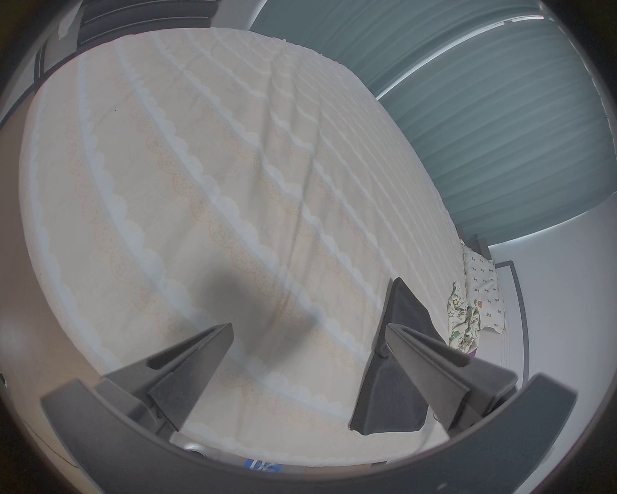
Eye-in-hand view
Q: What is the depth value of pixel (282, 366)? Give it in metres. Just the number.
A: 0.127
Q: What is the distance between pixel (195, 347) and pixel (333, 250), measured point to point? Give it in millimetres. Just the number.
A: 168
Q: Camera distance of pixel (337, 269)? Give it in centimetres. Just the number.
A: 19.6
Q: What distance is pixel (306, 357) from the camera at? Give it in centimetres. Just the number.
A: 14.2
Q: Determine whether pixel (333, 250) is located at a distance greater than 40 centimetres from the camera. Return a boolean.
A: False
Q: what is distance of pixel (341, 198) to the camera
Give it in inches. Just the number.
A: 9.4
